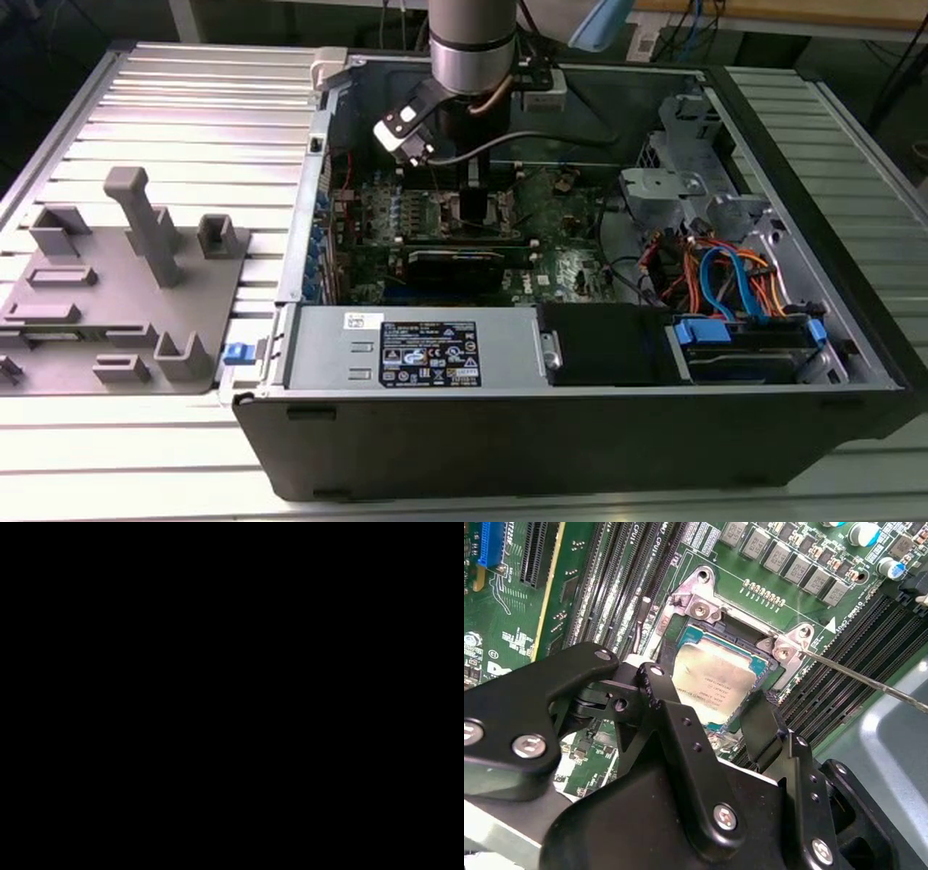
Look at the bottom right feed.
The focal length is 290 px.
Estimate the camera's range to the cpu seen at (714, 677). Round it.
Approx. 15cm.
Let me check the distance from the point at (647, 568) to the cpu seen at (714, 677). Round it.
Approx. 6cm.
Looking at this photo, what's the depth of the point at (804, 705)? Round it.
Approx. 16cm.
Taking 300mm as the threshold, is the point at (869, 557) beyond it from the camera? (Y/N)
N.
